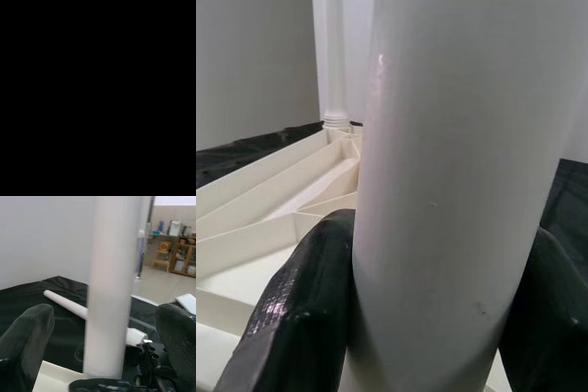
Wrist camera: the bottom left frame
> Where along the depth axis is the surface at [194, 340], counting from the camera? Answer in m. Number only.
0.069
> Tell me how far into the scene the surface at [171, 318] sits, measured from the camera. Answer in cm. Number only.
8.5
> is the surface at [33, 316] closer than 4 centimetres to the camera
no
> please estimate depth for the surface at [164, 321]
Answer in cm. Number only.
9.0
